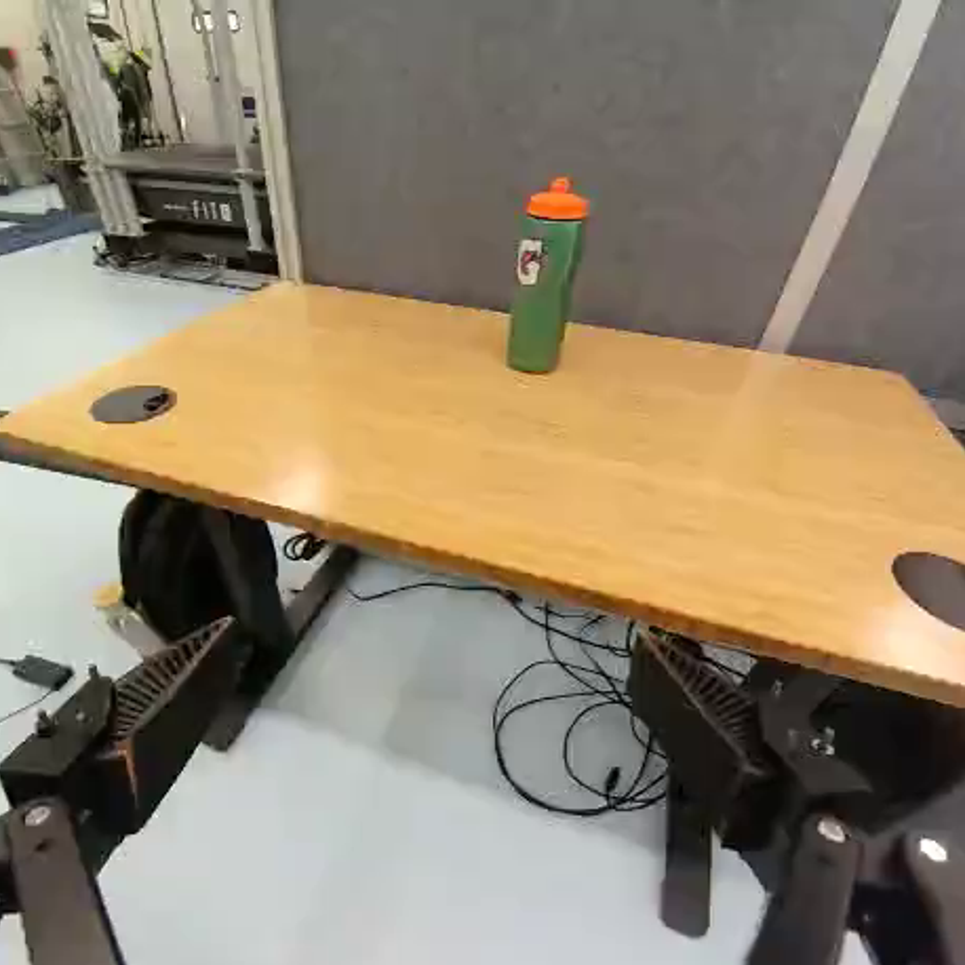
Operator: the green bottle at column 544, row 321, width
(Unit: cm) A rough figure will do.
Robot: approximately 7 cm
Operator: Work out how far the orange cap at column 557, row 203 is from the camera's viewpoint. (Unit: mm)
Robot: approximately 564 mm
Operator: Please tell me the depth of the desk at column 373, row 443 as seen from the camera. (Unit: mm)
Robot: approximately 545 mm
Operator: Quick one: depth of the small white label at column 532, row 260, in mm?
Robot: approximately 601 mm
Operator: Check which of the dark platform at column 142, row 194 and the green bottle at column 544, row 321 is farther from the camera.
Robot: the dark platform
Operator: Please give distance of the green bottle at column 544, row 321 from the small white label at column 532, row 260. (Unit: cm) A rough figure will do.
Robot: approximately 7 cm
